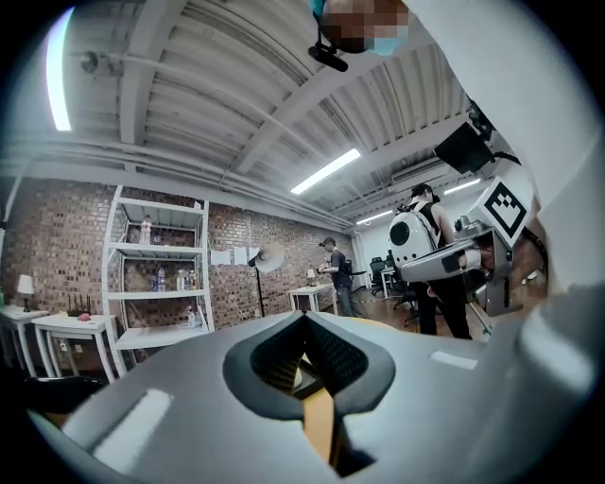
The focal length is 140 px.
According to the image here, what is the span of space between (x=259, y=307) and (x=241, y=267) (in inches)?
29.54

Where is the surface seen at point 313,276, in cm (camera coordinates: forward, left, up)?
(307.4, -23.1, -74.2)

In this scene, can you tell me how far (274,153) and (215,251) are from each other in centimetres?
180.1

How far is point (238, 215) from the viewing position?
92.93 inches

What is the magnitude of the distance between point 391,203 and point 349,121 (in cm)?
408.6

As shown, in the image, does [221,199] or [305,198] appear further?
[305,198]

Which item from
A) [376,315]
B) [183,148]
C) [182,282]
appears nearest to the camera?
[182,282]

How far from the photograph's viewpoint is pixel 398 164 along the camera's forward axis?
2.62 meters

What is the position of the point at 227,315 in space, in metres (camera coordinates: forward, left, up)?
(1.804, 1.096, -1.055)

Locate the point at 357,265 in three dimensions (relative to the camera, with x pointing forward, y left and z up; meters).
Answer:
(5.419, -2.179, -0.890)

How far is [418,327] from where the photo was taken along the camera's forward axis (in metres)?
1.51

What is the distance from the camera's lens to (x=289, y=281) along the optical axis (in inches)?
112.93

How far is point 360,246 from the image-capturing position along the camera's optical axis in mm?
5418

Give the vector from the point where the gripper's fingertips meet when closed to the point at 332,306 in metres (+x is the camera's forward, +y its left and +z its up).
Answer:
(3.496, -0.782, -1.669)

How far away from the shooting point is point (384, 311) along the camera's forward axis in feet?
8.26

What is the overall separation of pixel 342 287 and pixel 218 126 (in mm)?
3015

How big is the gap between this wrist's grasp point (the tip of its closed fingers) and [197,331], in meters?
1.66

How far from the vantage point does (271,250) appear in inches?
25.94

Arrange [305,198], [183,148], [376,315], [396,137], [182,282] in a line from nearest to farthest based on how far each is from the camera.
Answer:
[182,282], [183,148], [396,137], [376,315], [305,198]

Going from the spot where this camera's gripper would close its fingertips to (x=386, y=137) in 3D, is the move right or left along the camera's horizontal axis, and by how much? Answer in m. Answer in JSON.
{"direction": "right", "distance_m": 1.429}

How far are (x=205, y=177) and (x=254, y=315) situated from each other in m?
2.26

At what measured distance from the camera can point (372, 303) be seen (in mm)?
3160

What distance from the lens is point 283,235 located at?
3055mm

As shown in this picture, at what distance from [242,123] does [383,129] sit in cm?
211.1

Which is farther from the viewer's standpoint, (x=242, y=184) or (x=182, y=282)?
(x=242, y=184)

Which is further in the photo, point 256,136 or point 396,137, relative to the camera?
point 396,137

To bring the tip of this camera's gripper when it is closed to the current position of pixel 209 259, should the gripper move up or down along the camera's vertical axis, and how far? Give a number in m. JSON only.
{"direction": "down", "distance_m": 0.187}
